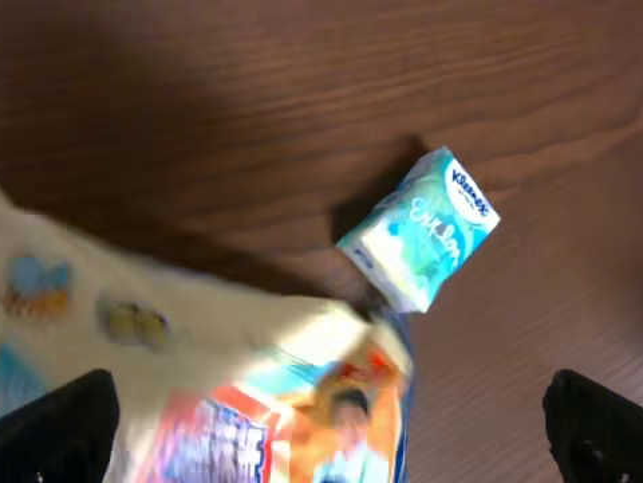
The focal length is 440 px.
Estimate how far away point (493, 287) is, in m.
0.26
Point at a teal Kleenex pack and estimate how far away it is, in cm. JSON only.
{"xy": [426, 227], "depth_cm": 20.3}
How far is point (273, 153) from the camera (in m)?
0.22
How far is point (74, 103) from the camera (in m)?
0.18
